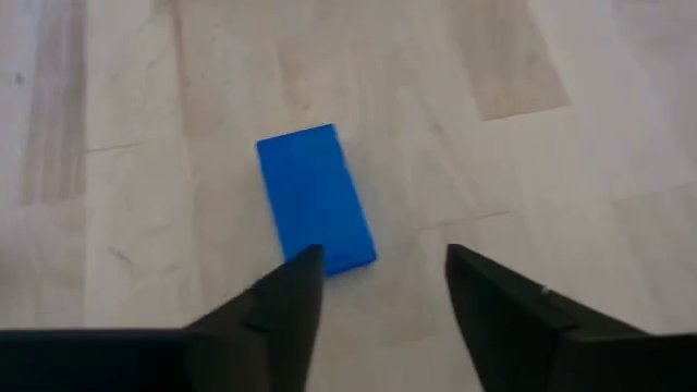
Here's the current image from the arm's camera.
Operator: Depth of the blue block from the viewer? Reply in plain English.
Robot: 141 mm from the camera.
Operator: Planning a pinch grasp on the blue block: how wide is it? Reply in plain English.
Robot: 34 mm or so.
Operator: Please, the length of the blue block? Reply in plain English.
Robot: 61 mm.
